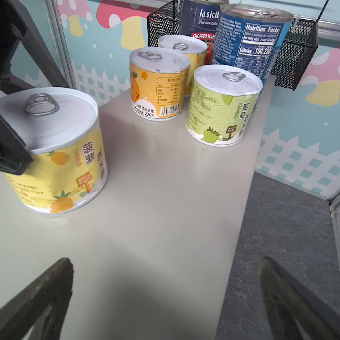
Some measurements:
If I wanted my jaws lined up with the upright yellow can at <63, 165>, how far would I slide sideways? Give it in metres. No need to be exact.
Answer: The side offset from the fingertips to the upright yellow can at <63, 165> works out to 0.06 metres left.
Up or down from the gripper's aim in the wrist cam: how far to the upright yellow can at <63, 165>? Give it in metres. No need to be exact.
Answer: Looking through the wrist camera, the vertical separation between the gripper's forward line and the upright yellow can at <63, 165> is 0.03 metres up.
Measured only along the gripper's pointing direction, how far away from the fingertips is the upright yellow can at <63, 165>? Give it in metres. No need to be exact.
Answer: Looking down the gripper's axis, the fingertips are behind the upright yellow can at <63, 165> by 0.05 metres.
